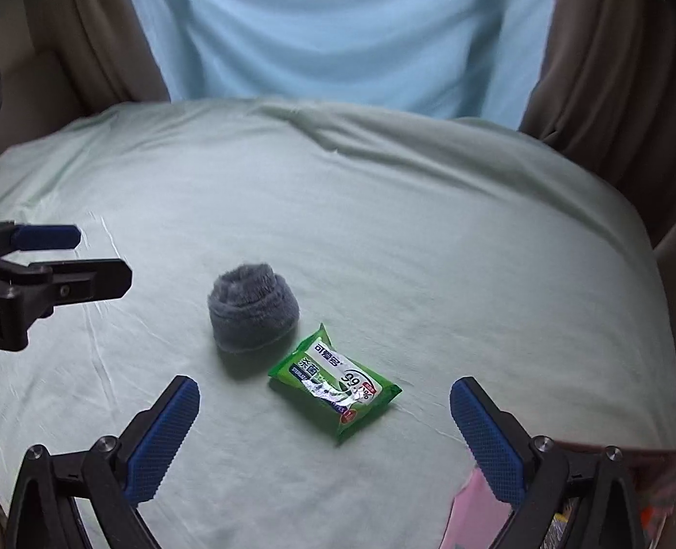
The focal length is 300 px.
Point (548, 181) is more remote from the camera than point (186, 398) by 0.317 m.
Measured point to point, point (163, 469) and point (266, 357) are 0.223 m apart.
Looking through the camera, point (163, 469) is about 0.067 m away.
Of point (346, 236) and point (454, 314), the camera is farther from point (346, 236).
The camera is separated from point (444, 425) by 0.249 m.
In camera coordinates, point (266, 357) has a depth of 0.289 m.
